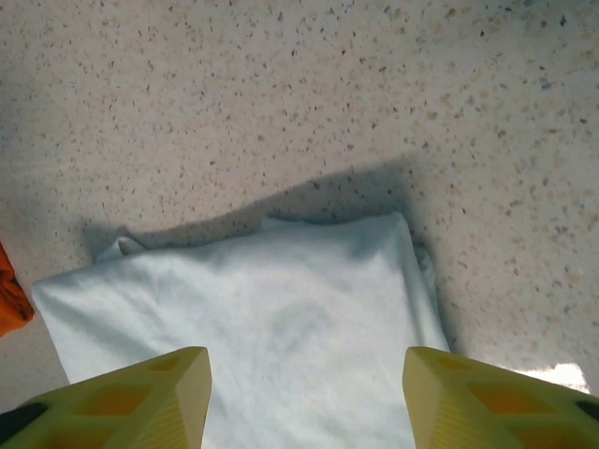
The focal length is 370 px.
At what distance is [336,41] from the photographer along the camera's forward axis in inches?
6.74

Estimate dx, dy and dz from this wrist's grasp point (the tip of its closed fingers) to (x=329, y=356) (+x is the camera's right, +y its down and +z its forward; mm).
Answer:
(14, 35, 106)

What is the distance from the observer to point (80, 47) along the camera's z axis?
0.251 meters

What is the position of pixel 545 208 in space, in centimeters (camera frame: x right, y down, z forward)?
(10.2, -0.8, 15.2)

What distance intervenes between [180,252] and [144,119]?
3.60 inches

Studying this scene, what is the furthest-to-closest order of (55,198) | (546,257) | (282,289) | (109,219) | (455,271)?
(55,198) > (109,219) > (282,289) > (455,271) > (546,257)

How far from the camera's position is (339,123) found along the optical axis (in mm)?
182

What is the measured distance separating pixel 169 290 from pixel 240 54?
16.2cm

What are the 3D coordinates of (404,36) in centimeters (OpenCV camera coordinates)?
(4.5, -8.3, 15.7)

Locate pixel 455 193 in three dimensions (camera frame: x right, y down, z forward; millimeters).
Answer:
(70, -16, 166)

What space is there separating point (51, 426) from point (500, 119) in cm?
17.1

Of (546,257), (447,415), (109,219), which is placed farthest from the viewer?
(109,219)

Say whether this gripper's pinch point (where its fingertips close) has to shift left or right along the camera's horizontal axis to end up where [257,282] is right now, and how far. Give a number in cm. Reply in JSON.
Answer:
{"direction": "left", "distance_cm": 2.6}

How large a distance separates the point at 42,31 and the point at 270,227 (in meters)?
0.227

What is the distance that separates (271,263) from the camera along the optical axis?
0.201 metres

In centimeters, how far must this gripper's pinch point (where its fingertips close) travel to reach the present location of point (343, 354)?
10.9

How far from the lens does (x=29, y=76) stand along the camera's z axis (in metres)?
0.287

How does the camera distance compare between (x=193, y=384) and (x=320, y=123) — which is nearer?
(x=193, y=384)

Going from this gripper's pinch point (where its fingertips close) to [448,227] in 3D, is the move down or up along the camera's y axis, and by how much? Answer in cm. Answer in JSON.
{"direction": "up", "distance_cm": 3.5}

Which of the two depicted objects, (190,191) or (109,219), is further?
(109,219)

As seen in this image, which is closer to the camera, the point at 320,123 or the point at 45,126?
the point at 320,123

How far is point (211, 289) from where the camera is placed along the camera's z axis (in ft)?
0.768

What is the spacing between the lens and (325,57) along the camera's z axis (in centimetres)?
17.6

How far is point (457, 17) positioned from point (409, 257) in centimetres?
10.3

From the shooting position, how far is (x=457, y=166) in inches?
6.41

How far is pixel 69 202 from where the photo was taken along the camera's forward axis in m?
0.311

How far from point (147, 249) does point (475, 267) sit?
0.228 metres
